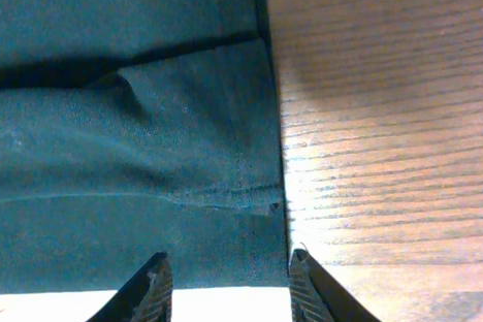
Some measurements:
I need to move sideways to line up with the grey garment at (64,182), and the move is 3.3 inches left.
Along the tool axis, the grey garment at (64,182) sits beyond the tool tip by 3.0 inches.
